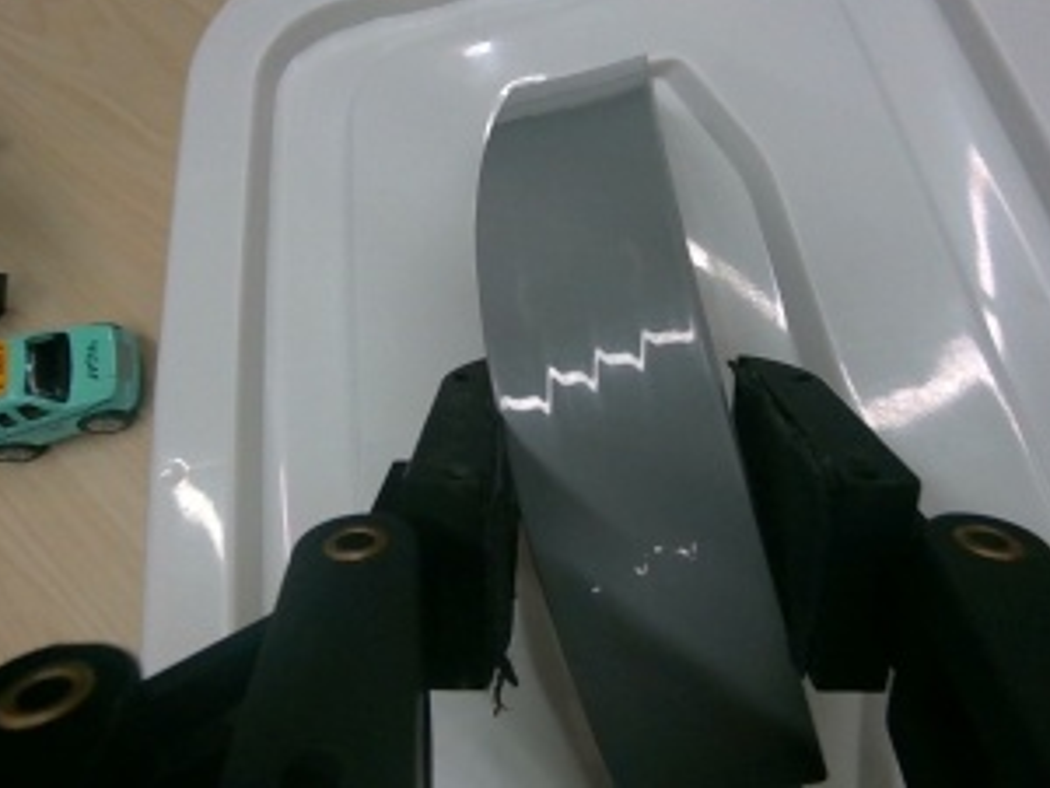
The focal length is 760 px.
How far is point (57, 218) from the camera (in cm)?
32.9
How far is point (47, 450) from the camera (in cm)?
28.0
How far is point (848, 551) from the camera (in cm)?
7.7
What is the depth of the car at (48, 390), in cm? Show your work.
Actual size ≈ 3.7 cm
Edges: (39, 335), (56, 439)
Apparent size = √((56 - 39)² + (439 - 335)²) = 105 px
Depth = focal length × actual size / apparent size = 760 × 3.7 / 105 = 26.8 cm
